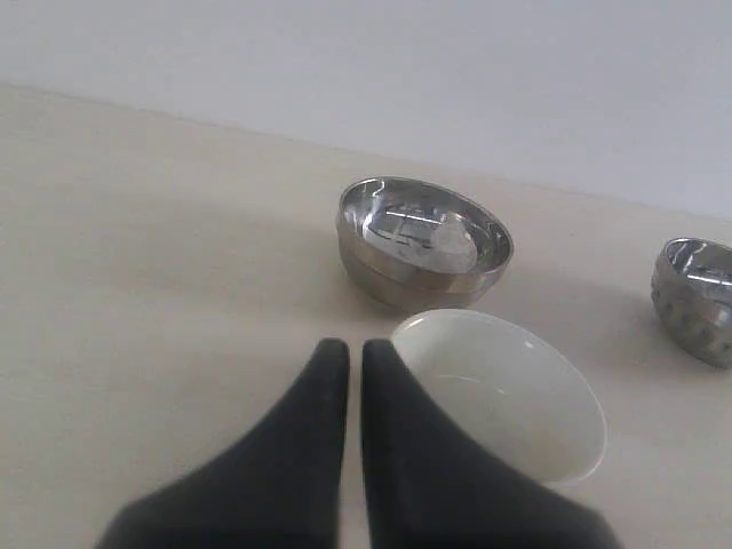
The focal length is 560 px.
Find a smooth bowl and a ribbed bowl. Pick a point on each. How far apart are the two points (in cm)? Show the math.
Smooth bowl: pixel (423, 241), depth ≈ 45.7 cm
Ribbed bowl: pixel (694, 299), depth ≈ 44.3 cm
Gap across the image ≈ 21.4 cm
Depth gap = 45.7 - 44.3 = 1.4 cm
Distance = √(gap across the image² + depth gap²) = √(21.4² + 1.4²) = 21.4 cm
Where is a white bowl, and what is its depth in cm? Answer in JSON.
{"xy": [503, 392], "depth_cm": 37.7}
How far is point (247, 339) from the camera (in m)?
0.38
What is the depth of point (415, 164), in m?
0.70
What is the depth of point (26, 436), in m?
0.29
